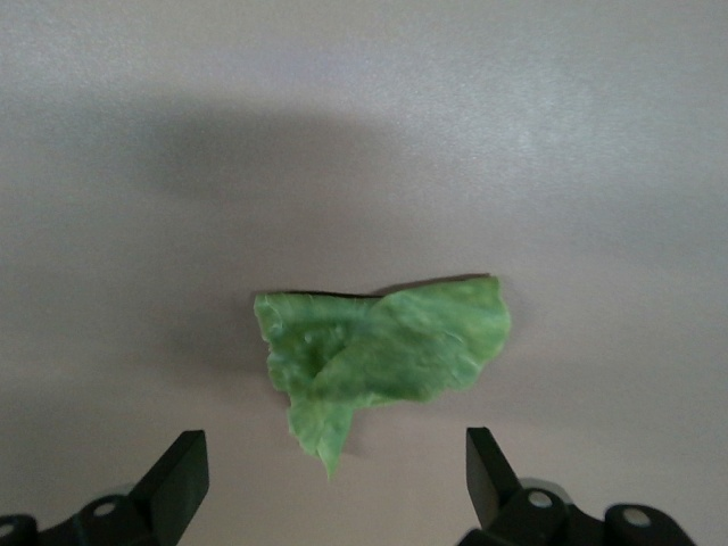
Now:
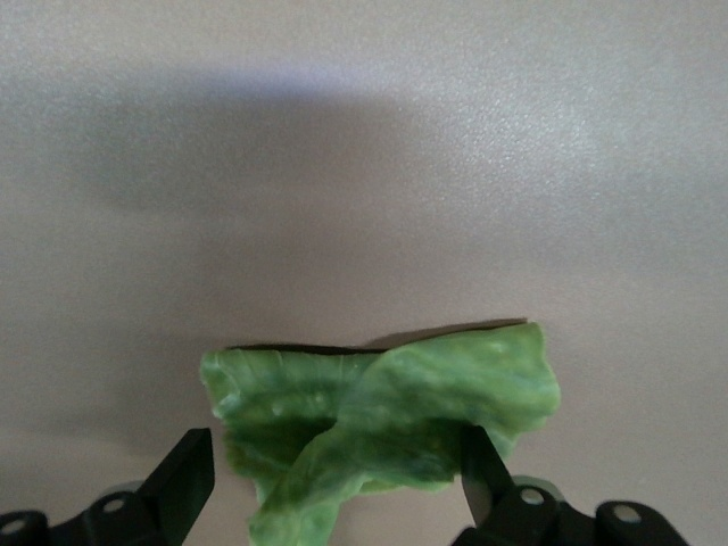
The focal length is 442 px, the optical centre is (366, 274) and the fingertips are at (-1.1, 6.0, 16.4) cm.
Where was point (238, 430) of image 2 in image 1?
[280, 352]
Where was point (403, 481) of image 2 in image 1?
[401, 396]
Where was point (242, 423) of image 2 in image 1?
[283, 346]
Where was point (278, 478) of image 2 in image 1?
[307, 389]
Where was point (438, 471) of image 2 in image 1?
[427, 387]
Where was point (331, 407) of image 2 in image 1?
[347, 337]
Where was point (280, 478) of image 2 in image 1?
[307, 391]
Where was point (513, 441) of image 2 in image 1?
[480, 366]
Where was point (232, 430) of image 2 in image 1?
[276, 351]
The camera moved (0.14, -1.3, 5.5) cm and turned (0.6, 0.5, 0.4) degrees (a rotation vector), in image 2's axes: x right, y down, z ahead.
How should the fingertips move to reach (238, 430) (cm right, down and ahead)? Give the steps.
Match in image 1: (280, 352)
Lens distortion: small
Without the rotation = (280, 352) rotated by (-0.6, -0.5, -0.4) degrees = (276, 358)
Parallax in y = 358 - 430 = -72 px
Pixels from centre = 358 - 274 = 84 px
Depth = (focal length × move down - pixels from centre × move ahead) / parallax = (442 × (-1.3) - 84 × 5.5) / (-72) = (-574.6 - 462) / (-72) = -1036.6 / (-72) = 14.4 cm
Right of the camera = (x - centre x) × depth / focal length = (238 - 366) × 14.4 / 442 = -4.2 cm
Down from the camera = (y - centre y) × depth / focal length = (430 - 274) × 14.4 / 442 = 5.1 cm
From the fingertips = (right, down, depth) - fingertips = (-4.2, 5.1, 14.4) - (-1.1, 6.0, 16.4) = (-3.1, -0.9, -2.0) cm
Between the fingers? maybe
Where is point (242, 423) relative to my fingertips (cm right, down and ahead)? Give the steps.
Match in image 1: (283, 346)
Lens distortion: small
Without the rotation = (283, 346) rotated by (-0.6, -0.5, -0.4) degrees = (279, 351)
Parallax in y = 351 - 423 = -72 px
Pixels from centre = 351 - 274 = 77 px
Depth = (focal length × move down - pixels from centre × move ahead) / parallax = (442 × (-1.3) - 77 × 5.5) / (-72) = (-574.6 - 423.5) / (-72) = -998.1 / (-72) = 13.9 cm
Right of the camera = (x - centre x) × depth / focal length = (242 - 366) × 13.9 / 442 = -3.9 cm
Down from the camera = (y - centre y) × depth / focal length = (423 - 274) × 13.9 / 442 = 4.7 cm
From the fingertips = (right, down, depth) - fingertips = (-3.9, 4.7, 13.9) - (-1.1, 6.0, 16.4) = (-2.8, -1.3, -2.5) cm
Between the fingers? maybe
